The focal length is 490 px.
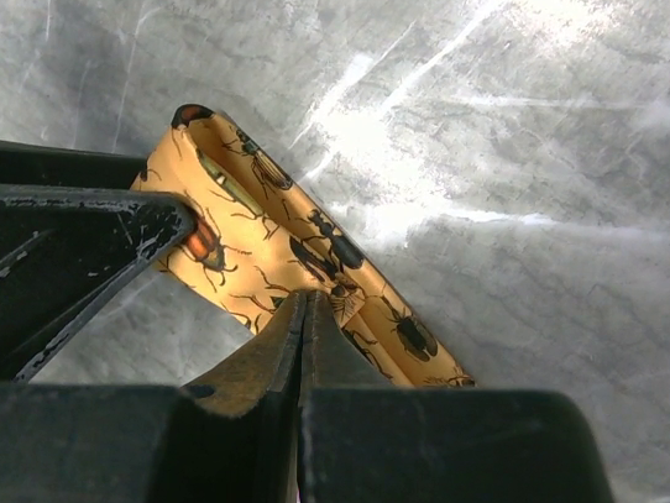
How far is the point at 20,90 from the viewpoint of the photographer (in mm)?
204

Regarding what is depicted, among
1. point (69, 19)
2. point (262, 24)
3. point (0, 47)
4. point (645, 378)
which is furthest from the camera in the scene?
point (0, 47)

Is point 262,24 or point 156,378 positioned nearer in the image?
point 262,24

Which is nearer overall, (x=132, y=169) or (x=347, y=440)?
(x=347, y=440)

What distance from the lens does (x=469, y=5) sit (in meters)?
0.116

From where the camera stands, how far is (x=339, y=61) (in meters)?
0.134

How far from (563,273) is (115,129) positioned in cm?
16.3

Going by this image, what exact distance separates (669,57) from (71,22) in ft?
0.630

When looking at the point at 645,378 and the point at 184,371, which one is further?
the point at 184,371

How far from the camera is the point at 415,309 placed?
0.146 metres

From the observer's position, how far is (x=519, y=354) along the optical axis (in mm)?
135

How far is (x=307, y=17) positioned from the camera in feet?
0.443

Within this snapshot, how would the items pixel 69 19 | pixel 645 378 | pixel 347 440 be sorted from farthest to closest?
1. pixel 69 19
2. pixel 645 378
3. pixel 347 440

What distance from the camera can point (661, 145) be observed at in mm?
106

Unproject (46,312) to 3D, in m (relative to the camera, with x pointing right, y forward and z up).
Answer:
(-0.078, 0.129, -0.016)

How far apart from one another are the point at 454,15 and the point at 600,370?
3.81 inches

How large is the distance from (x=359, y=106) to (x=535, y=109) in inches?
1.82

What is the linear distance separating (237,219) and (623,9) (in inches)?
4.12

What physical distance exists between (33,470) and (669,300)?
12.8cm

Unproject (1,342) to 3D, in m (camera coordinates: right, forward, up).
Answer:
(-0.088, 0.126, -0.024)

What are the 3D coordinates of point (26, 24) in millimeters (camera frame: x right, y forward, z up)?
(-125, 190, 92)

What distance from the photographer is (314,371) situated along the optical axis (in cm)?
8.5

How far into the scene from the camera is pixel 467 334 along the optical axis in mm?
140
